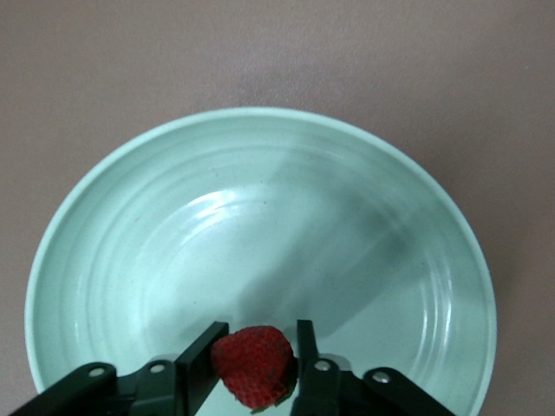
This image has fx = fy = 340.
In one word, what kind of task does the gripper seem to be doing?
Pick-and-place
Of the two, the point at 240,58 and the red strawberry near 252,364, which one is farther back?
point at 240,58
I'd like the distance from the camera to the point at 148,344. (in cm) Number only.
16.1
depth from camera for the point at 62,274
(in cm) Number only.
14.1
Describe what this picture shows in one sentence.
A black two-fingered gripper holds a red strawberry over a pale mint-green plate on a plain brownish surface.
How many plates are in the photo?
Just one
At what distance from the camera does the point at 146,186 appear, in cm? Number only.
14.3
